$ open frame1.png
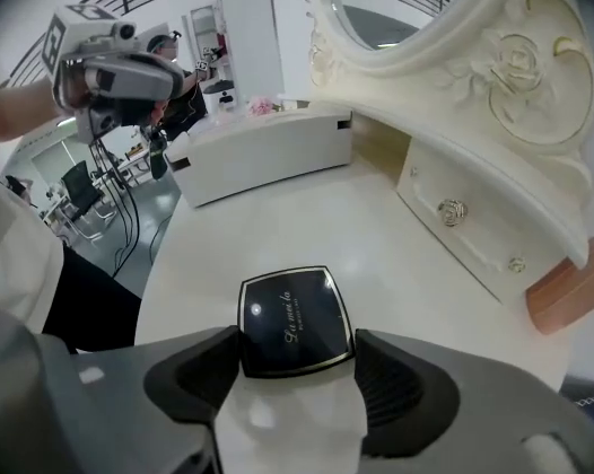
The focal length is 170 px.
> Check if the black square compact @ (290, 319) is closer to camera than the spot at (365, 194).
yes
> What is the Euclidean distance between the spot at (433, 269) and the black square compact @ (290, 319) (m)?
0.127m
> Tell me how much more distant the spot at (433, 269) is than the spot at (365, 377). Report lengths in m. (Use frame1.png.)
0.061m
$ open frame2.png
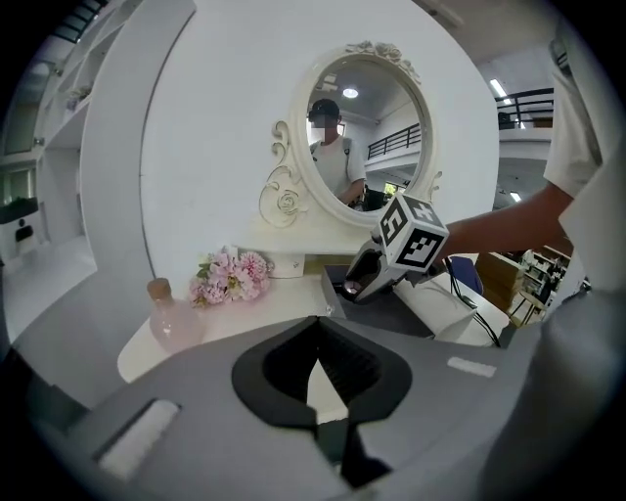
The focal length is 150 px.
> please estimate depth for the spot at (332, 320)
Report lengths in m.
0.100m
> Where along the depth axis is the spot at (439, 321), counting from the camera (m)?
0.180m
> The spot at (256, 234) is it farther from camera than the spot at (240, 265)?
yes
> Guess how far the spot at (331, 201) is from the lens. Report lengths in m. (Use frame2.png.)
0.425m
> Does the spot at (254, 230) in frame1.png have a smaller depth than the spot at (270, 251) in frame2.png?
yes
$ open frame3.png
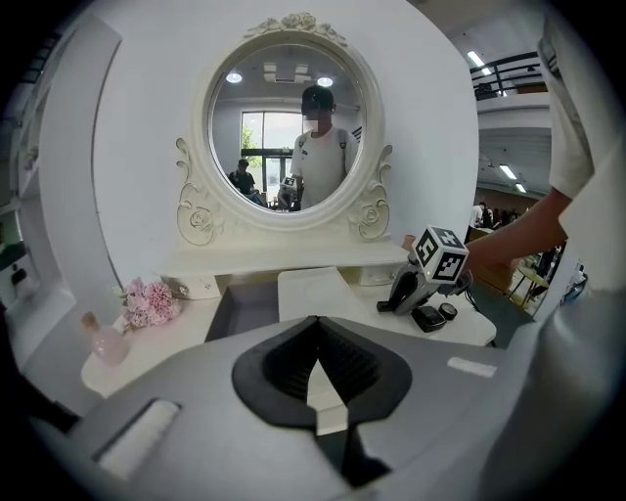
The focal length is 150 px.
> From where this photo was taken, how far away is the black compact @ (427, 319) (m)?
0.259m
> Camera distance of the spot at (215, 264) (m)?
0.315m
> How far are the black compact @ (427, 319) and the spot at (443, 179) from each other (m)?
0.608m
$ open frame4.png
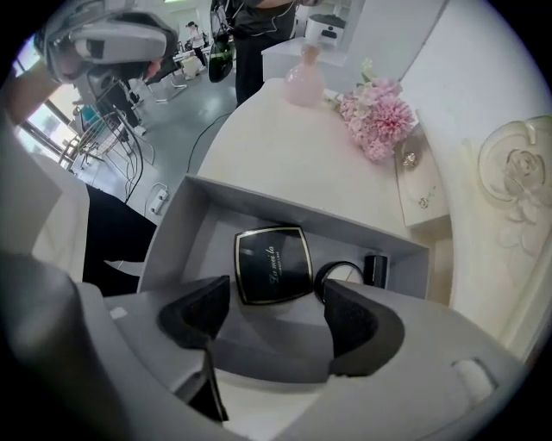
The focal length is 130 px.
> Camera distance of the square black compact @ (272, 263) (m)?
0.104m
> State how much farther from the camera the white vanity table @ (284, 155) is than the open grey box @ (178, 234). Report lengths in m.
0.063m
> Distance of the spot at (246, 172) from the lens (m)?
0.154m
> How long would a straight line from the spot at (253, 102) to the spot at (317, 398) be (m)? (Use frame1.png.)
0.675m
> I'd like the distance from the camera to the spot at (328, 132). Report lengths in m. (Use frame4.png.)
0.178m
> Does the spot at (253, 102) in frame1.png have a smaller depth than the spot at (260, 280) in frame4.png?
no
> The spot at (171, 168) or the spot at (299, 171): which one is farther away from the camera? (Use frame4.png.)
the spot at (171, 168)
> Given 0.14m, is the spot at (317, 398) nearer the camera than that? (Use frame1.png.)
yes
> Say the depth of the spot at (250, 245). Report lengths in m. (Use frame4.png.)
0.108m
